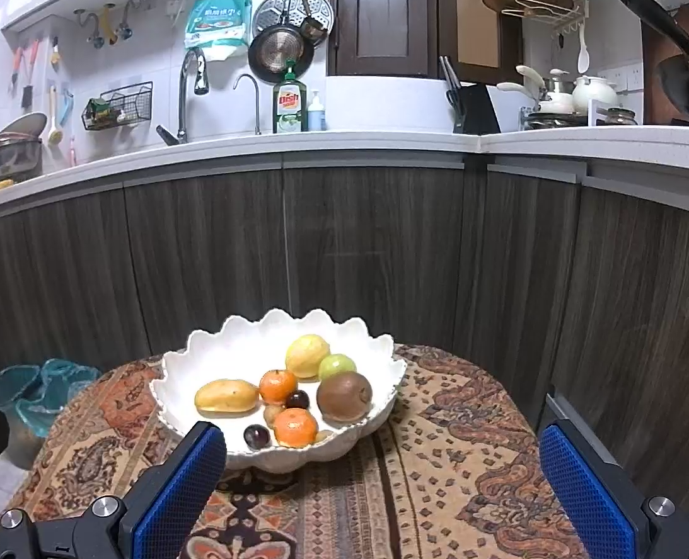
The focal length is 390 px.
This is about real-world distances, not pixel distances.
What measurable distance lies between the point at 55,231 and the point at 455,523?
1.09 meters

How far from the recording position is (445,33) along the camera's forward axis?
1.25 m

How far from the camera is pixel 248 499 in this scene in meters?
0.31

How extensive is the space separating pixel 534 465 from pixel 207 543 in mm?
315

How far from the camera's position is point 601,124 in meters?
0.87

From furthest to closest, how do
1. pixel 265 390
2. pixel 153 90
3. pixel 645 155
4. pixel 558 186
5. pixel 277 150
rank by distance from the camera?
pixel 153 90, pixel 277 150, pixel 558 186, pixel 265 390, pixel 645 155

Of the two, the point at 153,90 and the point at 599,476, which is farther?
the point at 153,90

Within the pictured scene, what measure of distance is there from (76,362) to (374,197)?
97.4 centimetres

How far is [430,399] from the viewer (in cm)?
45.1

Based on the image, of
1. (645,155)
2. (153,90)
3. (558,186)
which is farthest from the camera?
(153,90)

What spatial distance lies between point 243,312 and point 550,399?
68.9cm

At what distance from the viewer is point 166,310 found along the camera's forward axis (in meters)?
0.91

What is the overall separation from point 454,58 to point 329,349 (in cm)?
132.0

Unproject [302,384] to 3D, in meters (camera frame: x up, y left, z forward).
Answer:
(-0.132, 0.055, 0.481)

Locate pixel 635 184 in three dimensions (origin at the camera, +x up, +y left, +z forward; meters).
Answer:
(0.115, -0.320, 0.338)

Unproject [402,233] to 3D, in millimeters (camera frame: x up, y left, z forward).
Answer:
(104, -128, 859)

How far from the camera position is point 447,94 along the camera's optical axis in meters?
1.24

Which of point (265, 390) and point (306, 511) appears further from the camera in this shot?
point (265, 390)

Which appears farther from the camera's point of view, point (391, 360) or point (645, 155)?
point (391, 360)

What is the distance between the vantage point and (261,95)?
1.21m

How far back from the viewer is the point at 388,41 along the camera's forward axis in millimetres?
1259

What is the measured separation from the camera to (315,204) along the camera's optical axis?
83.7 centimetres

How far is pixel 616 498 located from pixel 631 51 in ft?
4.32
